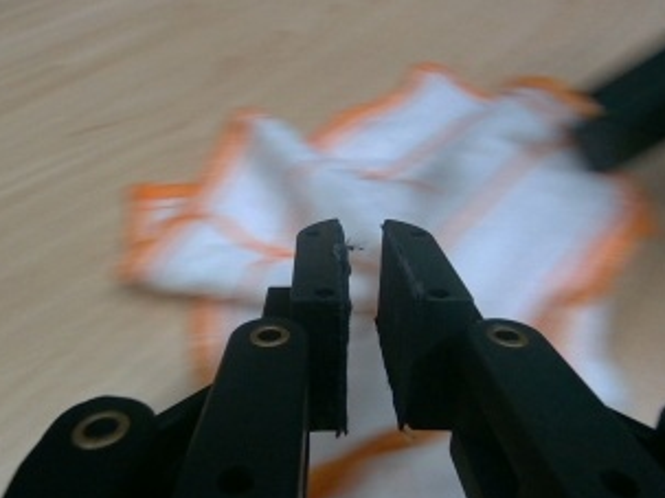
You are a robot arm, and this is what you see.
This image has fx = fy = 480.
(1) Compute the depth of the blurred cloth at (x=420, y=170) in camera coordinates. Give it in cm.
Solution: About 21.5 cm from the camera.
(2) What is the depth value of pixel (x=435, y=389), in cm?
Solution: Pixel (x=435, y=389) sits about 7.9 cm away.
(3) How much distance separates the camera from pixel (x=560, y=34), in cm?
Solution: Close to 30.3 cm.
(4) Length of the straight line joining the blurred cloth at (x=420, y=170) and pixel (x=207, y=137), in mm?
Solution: Roughly 102 mm.
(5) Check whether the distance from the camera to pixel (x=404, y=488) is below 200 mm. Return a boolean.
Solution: true
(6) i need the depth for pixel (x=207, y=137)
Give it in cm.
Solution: That's 22.8 cm.
